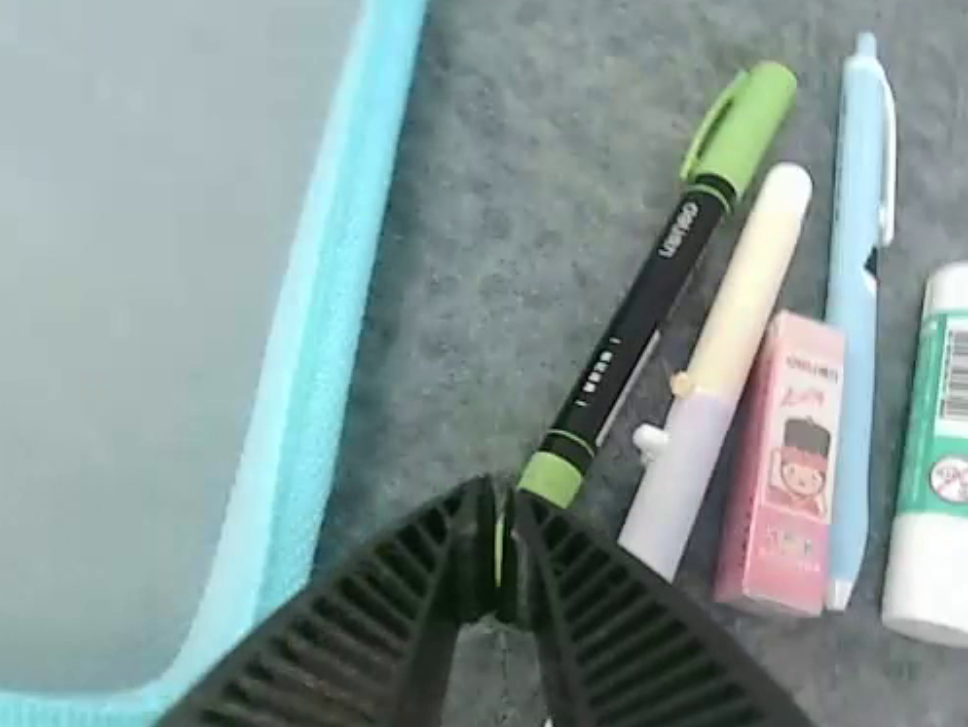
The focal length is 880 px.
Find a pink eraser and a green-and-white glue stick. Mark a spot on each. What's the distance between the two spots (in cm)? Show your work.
Pink eraser: pixel (781, 462), depth ≈ 17.1 cm
Green-and-white glue stick: pixel (951, 449), depth ≈ 18.4 cm
Gap in the image plane ≈ 3.8 cm
Depth gap = 18.4 − 17.1 = 1.3 cm
Straight-line distance = √(gap in the image plane² + depth gap²) = √(3.8² + 1.3²) = 4.0 cm
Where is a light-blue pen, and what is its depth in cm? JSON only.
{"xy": [857, 252], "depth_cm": 20.3}
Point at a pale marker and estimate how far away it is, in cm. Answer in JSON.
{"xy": [721, 345], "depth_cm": 18.2}
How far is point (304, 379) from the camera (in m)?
0.15
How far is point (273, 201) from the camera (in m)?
0.17
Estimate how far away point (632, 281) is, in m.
0.19
